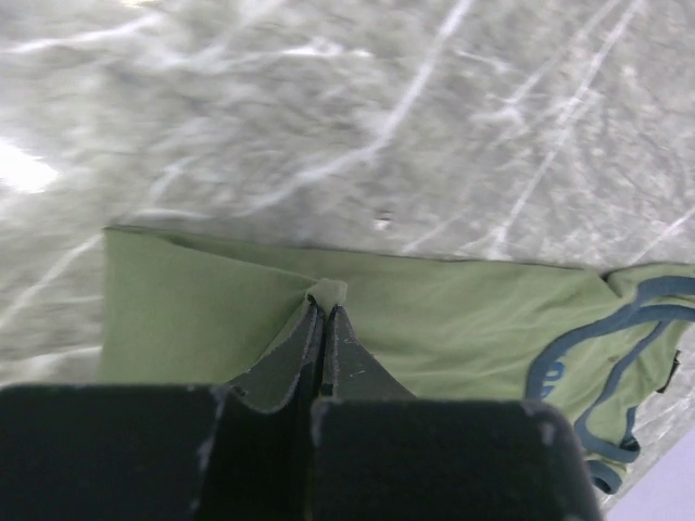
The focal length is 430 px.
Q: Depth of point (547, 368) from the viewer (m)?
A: Approximately 0.348 m.
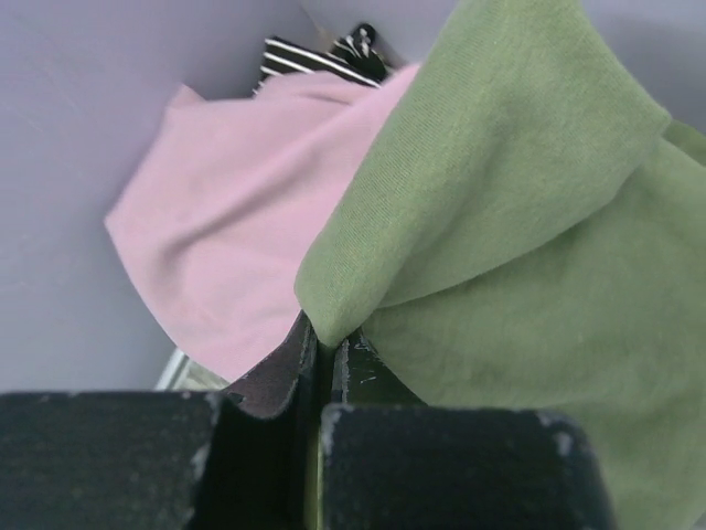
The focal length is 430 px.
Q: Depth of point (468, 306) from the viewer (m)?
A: Approximately 0.151 m.
